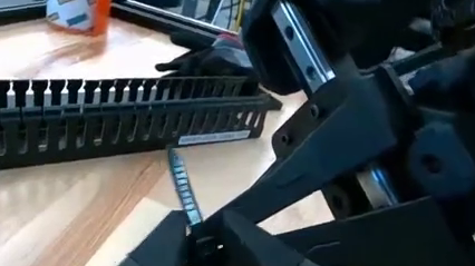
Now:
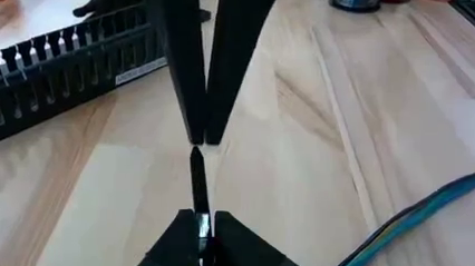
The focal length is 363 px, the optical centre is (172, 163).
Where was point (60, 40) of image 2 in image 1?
[140, 88]
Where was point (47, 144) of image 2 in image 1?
[95, 181]
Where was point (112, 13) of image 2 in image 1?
[194, 78]
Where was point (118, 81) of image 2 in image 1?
[181, 142]
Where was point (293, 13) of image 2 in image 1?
hidden
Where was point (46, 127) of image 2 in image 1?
[99, 164]
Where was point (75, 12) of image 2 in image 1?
[157, 66]
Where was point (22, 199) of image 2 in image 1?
[57, 229]
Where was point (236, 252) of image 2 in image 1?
on the gripper
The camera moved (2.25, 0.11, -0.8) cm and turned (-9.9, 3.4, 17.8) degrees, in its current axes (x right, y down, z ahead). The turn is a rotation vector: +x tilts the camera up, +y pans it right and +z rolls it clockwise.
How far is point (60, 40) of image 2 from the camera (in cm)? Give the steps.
Match in image 1: (140, 88)
Lens distortion: small
Corrected for the turn = (140, 88) rotated by (9.9, -3.4, -17.8) degrees = (83, 37)
Disparity in x = 83 − 60 = 23 px
Pixels from centre = 83 − 172 = -89 px
Depth = (focal length × move right − pixels from centre × move ahead) ÷ disparity = (363 × 2.25 − (-89) × (-0.8)) ÷ 23 = (816.75 − 71.2) ÷ 23 = 745.55 ÷ 23 = 32.4 cm
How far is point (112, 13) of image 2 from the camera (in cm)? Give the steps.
Match in image 1: (194, 78)
Lens distortion: small
Corrected for the turn = (194, 78) rotated by (9.9, -3.4, -17.8) degrees = (135, 10)
Disparity in x = 135 − 112 = 23 px
Pixels from centre = 135 − 172 = -37 px
Depth = (focal length × move right − pixels from centre × move ahead) ÷ disparity = (363 × 2.25 − (-37) × (-0.8)) ÷ 23 = (816.75 − 29.6) ÷ 23 = 787.15 ÷ 23 = 34.2 cm
